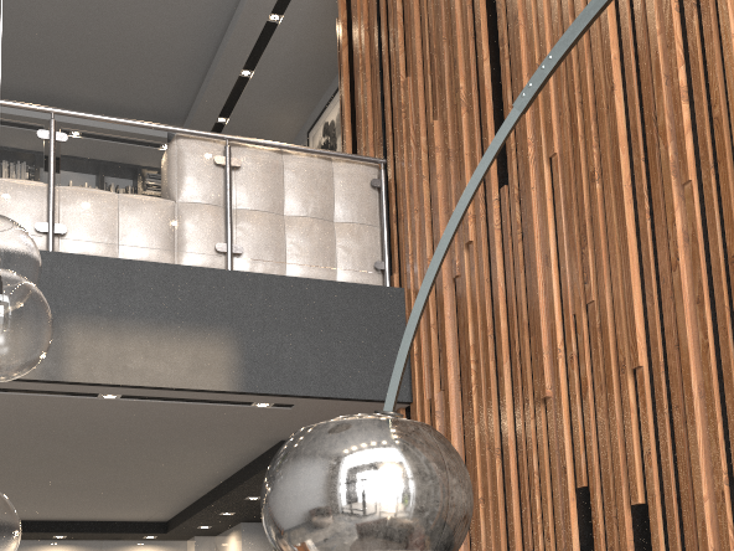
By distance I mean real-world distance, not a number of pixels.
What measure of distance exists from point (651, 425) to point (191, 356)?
2.32m

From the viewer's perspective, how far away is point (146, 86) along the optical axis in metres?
9.03

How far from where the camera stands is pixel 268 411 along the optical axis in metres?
5.48

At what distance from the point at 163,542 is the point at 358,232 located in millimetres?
4774

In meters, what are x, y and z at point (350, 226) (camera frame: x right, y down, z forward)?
(-0.08, -0.24, 5.72)

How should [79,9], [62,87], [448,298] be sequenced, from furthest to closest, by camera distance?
[62,87], [79,9], [448,298]

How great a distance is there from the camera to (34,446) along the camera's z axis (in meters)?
6.03

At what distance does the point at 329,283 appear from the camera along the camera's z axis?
547cm

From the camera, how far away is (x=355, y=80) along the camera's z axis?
21.8ft

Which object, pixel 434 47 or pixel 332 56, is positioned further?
pixel 332 56

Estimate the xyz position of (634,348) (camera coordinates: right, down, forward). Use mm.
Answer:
(906, 244, 3665)

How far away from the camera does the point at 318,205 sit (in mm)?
5687

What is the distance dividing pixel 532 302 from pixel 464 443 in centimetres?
83

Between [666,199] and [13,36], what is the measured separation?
6.09 m

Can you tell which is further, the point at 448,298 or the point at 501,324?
the point at 448,298

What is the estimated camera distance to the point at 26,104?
17.3 ft

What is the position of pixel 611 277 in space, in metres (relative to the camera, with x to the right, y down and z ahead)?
(0.87, 0.01, 3.86)

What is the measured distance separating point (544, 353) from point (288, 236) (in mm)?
1800

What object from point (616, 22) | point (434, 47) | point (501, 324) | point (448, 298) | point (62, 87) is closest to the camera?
point (616, 22)

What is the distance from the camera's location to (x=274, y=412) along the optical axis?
18.1ft

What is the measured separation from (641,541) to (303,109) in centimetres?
608

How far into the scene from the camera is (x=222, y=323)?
17.0 feet

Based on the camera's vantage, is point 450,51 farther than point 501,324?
Yes
